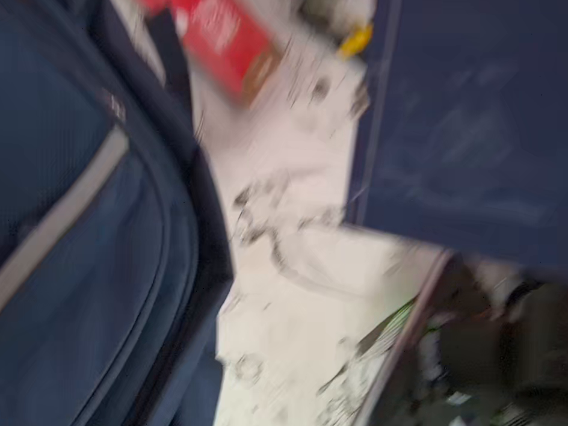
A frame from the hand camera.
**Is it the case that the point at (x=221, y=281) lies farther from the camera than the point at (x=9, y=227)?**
yes

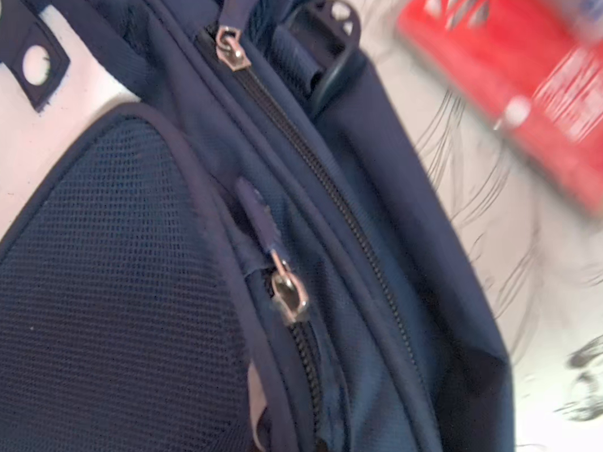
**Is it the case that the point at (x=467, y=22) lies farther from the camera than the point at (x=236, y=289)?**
yes

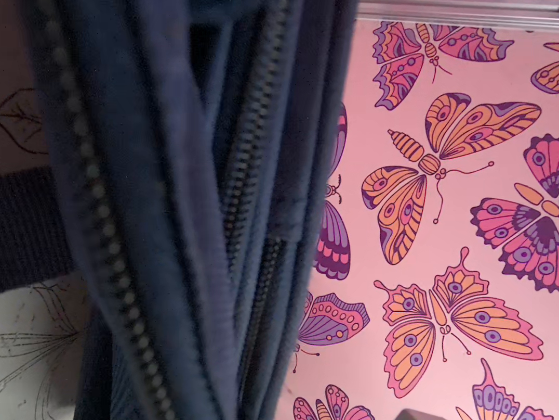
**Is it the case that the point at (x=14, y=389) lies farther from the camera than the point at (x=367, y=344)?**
no

